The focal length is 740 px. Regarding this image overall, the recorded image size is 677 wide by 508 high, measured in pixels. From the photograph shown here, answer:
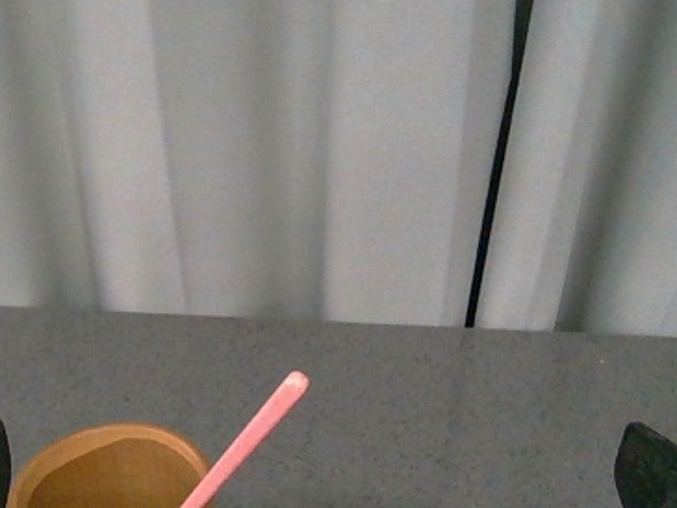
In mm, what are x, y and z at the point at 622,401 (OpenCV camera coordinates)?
(207, 109, 572)

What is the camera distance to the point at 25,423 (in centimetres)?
50.2

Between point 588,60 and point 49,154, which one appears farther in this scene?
point 49,154

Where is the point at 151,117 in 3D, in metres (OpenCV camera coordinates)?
(-0.140, -0.102, 0.539)

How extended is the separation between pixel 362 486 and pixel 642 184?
330 millimetres

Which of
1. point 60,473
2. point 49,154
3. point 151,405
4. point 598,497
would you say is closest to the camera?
point 60,473

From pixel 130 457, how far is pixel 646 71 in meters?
0.47

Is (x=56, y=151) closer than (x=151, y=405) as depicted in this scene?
No

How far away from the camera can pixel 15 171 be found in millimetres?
580

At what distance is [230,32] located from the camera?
0.53m

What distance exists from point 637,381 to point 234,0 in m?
0.41

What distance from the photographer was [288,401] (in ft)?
0.76

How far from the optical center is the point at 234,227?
60.5cm

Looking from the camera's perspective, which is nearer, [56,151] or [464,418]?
[464,418]

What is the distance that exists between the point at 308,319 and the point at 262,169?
138mm

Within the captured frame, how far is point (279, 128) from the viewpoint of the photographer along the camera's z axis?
0.59m

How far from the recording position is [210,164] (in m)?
0.57

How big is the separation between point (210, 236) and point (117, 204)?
80 mm

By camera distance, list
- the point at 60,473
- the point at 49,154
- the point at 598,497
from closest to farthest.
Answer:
the point at 60,473, the point at 598,497, the point at 49,154

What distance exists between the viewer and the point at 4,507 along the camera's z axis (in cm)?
9.4

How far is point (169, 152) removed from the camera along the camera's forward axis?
555 mm

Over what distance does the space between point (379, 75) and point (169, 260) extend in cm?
22.7

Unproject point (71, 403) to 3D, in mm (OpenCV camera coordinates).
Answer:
(-198, 111, 524)
